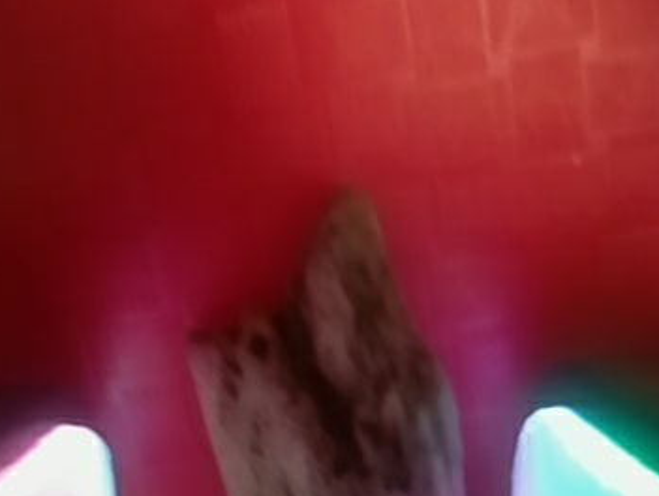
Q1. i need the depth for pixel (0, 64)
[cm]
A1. Close to 5.8 cm.

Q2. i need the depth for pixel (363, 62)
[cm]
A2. Close to 6.2 cm.

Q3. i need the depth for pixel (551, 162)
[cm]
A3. Close to 6.7 cm.

